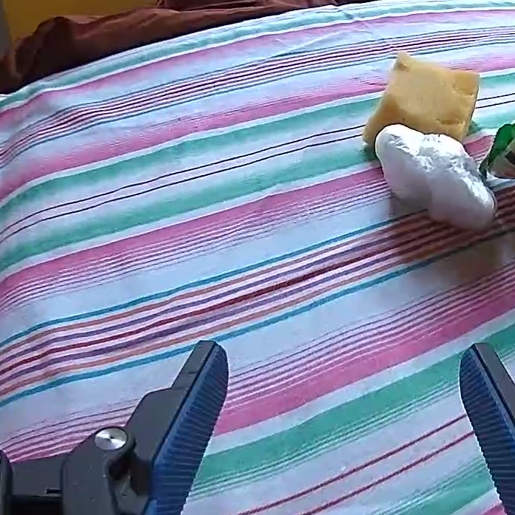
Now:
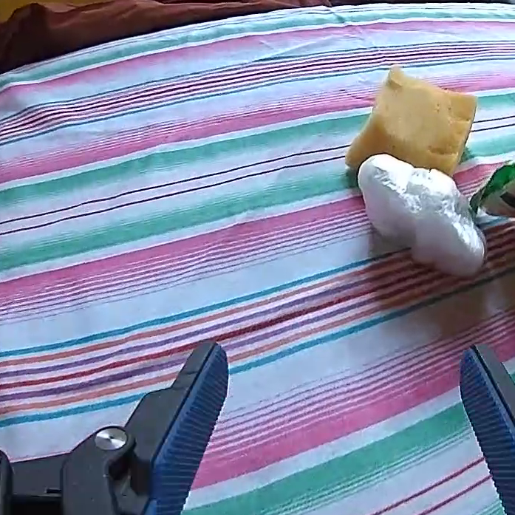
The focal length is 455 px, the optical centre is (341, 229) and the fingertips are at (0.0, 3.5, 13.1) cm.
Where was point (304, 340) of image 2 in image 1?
[335, 291]
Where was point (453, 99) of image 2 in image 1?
[457, 77]
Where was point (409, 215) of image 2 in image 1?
[423, 174]
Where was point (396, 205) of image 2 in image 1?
[411, 167]
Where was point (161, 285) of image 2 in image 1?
[201, 252]
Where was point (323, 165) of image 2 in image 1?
[344, 143]
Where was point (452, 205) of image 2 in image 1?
[461, 163]
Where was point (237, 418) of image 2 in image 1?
[276, 363]
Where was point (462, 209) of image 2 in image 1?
[471, 168]
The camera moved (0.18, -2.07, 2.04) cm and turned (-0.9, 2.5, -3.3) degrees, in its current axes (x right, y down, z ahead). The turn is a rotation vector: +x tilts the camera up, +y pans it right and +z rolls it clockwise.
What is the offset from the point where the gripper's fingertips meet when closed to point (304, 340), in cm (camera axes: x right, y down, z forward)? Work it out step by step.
Match in image 1: (335, 291)
Lens distortion: small
Without the rotation = (335, 291) rotated by (0.9, -2.5, 3.3) degrees = (312, 283)
Shift in y = 283 - 340 = -57 px
Pixels from centre = 283 - 229 = 54 px
Depth = (focal length · move down - pixels from centre · move ahead) / shift = (455 · (-2.07) - 54 · 2.04) / (-57) = (-941.85 - 110.16) / (-57) = -1052.01 / (-57) = 18.5 cm
Right of the camera = (x - centre x) · depth / focal length = (304 - 341) · 18.5 / 455 = -1.5 cm
Down from the camera = (y - centre y) · depth / focal length = (340 - 229) · 18.5 / 455 = 4.5 cm
Offset = (right, down, depth) - fingertips = (-1.5, 4.5, 18.5) - (0.0, 3.5, 13.1) = (-1.5, 1.0, 5.4) cm
If I closed now, would that point be between the fingertips? no
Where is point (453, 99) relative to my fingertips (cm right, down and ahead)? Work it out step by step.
Match in image 1: (457, 77)
Lens distortion: too large to triangulate
Depth ≈ 25.1 cm
Right of the camera ≈ 6.5 cm
Down from the camera ≈ -7.6 cm
Offset = (right, down, depth) - fingertips = (6.5, -7.6, 25.1) - (0.0, 3.5, 13.1) = (6.5, -11.1, 12.0) cm
If I closed now, would that point be between the fingertips? no
